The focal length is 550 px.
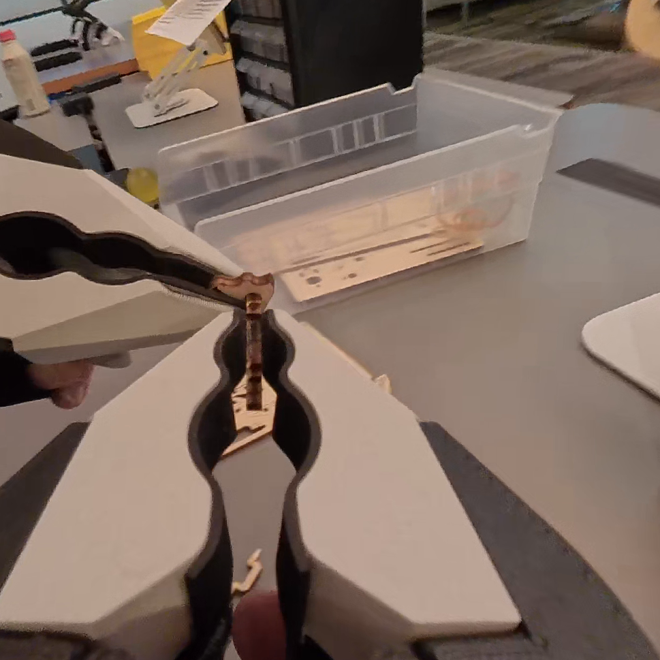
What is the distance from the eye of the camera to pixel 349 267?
482 millimetres

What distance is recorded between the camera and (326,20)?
24.45 inches

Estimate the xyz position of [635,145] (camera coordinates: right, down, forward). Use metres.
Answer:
(0.306, -0.184, 0.636)

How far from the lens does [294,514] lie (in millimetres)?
75

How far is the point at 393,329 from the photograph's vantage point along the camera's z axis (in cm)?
41.6

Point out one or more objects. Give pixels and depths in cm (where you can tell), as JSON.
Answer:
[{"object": "bin", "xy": [353, 166]}, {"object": "table", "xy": [486, 353], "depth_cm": 38.3}, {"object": "thin strip", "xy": [252, 342]}]

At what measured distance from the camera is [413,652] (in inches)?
2.40

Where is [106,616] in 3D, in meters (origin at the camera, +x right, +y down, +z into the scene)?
(-0.026, 0.034, 0.058)

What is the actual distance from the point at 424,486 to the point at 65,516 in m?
0.052

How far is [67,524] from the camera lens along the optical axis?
0.227 feet

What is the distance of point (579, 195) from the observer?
0.561m

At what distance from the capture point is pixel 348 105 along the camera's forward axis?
0.581 metres
